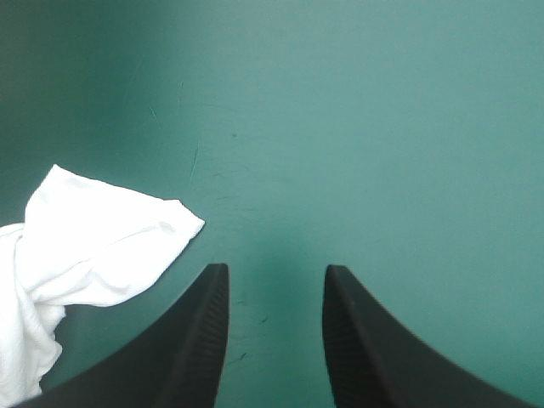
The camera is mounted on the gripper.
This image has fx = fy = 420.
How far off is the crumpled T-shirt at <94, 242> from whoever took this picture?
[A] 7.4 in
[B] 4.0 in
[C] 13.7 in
[C]
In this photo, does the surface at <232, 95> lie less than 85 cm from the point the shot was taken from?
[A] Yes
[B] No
[A]
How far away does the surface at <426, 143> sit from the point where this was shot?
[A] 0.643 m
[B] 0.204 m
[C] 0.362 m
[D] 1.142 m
[C]
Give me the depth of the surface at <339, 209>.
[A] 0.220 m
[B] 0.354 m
[B]
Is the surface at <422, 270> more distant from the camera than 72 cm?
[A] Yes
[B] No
[B]
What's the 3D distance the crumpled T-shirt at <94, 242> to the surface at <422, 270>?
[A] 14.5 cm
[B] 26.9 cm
[B]
